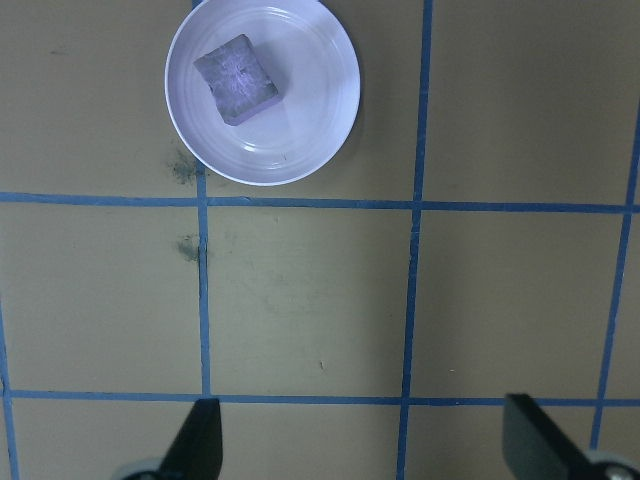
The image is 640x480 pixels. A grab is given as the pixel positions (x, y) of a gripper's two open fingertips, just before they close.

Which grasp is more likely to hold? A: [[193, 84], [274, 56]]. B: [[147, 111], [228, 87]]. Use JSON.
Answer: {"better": "A", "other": "finger_hits_object"}

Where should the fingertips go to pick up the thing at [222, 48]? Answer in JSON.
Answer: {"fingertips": [[208, 101], [274, 64]]}

